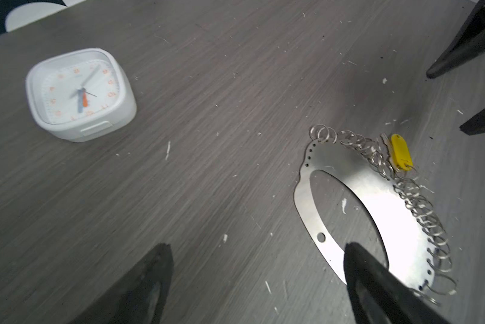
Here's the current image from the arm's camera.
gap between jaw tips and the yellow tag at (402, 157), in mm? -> 250 mm
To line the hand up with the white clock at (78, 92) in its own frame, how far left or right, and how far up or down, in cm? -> 20.0 cm to the left / 3.0 cm up
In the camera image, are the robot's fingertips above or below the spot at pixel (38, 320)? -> above
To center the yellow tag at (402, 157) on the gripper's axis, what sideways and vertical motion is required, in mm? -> 189 mm to the right / 46 mm down
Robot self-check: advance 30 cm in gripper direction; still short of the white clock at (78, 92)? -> nope
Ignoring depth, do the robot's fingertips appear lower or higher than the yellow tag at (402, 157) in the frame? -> lower
